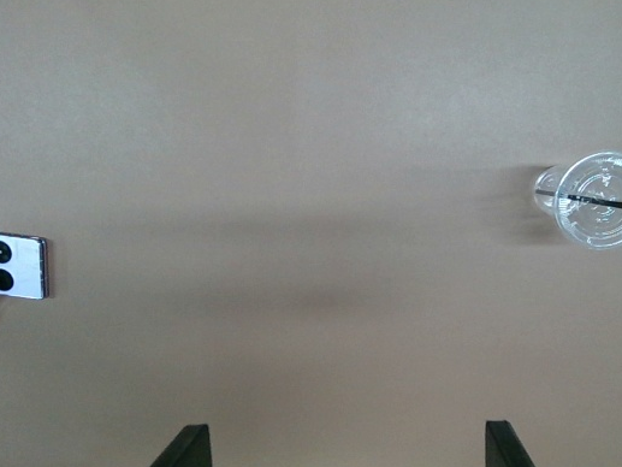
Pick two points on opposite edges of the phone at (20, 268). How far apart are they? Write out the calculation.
Physical size ≈ 8.7 cm
Opposite edges: (20, 235), (20, 296)
Size in pixels = 296 − 235 = 61 px
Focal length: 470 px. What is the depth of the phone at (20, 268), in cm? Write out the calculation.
Distance = focal length × physical size ÷ size in pixels = 470 × 8.7 ÷ 61 = 67.0 cm
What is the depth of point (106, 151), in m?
0.608
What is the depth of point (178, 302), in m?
0.652
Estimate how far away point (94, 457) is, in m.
0.715
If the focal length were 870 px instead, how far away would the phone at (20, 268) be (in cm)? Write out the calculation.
Distance = focal length × physical size ÷ size in pixels = 870 × 8.7 ÷ 61 = 124.1 cm
